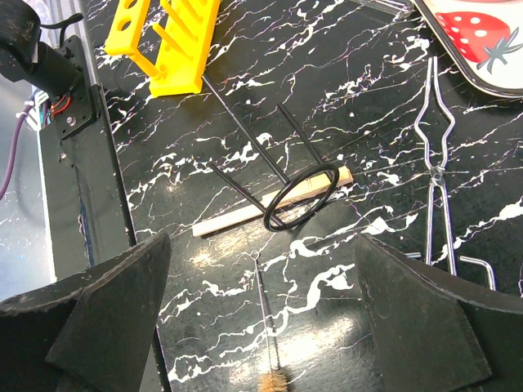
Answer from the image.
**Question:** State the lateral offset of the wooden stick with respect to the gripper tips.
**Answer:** Right: 5.1 cm.

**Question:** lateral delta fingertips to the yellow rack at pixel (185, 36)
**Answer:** Left: 10.5 cm.

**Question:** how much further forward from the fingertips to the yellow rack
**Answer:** 37.3 cm.

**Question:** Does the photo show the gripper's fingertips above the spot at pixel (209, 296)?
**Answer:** Yes.

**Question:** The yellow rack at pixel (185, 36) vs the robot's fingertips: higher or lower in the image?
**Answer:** Higher.

